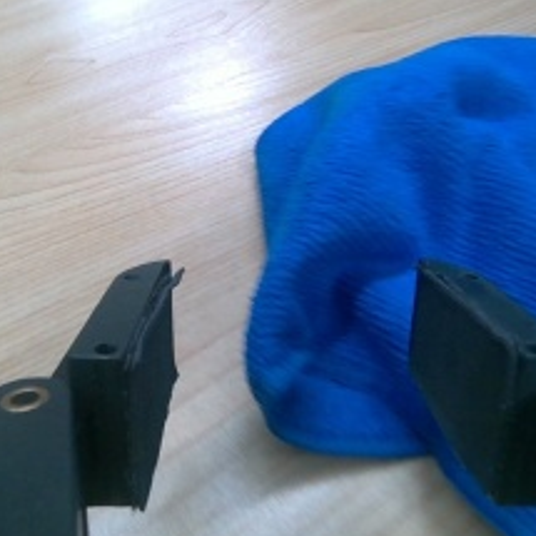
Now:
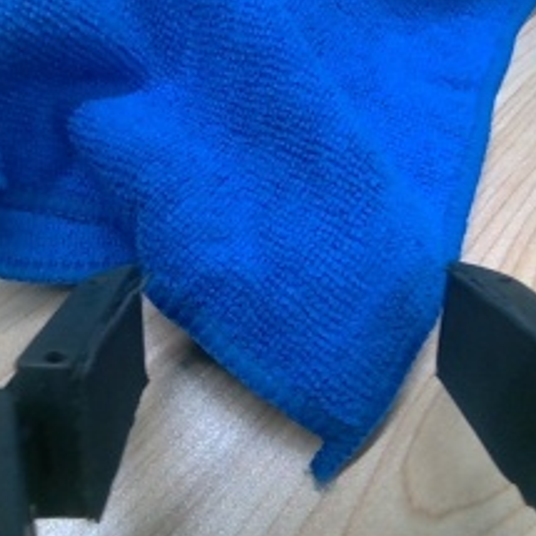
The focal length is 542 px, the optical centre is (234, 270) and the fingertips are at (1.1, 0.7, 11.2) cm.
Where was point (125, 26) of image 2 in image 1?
[415, 217]
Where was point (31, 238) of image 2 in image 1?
[317, 404]
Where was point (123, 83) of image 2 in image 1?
[399, 262]
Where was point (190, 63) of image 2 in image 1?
[461, 250]
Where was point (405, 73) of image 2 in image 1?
out of view
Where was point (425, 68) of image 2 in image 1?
out of view
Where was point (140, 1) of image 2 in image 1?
[429, 195]
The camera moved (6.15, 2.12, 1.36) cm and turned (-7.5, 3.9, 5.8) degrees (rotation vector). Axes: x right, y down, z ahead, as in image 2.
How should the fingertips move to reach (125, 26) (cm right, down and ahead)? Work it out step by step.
In image 1: (415, 217)
Lens distortion: small
Without the rotation = (415, 217) rotated by (7.5, -3.9, -5.8) degrees = (369, 129)
Disparity in x = 369 - 125 = 244 px
Pixels from centre = 369 - 234 = 135 px
Depth = (focal length * move right - pixels from centre * move ahead) / disparity = (542 * 6.15 - 135 * 1.36) / 244 = (3333.3 - 183.6) / 244 = 3149.7 / 244 = 12.9 cm
Right of the camera = (x - centre x) * depth / focal length = (125 - 234) * 12.9 / 542 = -2.6 cm
Down from the camera = (y - centre y) * depth / focal length = (26 - 270) * 12.9 / 542 = -5.8 cm
Offset = (right, down, depth) - fingertips = (-2.6, -5.8, 12.9) - (1.1, 0.7, 11.2) = (-3.7, -6.5, 1.7) cm
Is that point where the fingertips would close? no
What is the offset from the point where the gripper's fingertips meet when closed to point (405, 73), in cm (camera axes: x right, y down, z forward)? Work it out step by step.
In image 1: out of view, so can't triangulate
Estimated depth ≈ 15.6 cm
Right of the camera = (x - centre x) * depth / focal length = (405 - 234) * 15.6 / 542 = 4.9 cm
Down from the camera = (y - centre y) * depth / focal length = (73 - 270) * 15.6 / 542 = -5.7 cm
Offset = (right, down, depth) - fingertips = (4.9, -5.7, 15.6) - (1.1, 0.7, 11.2) = (3.8, -6.4, 4.4) cm
Is that point where the fingertips would close? no
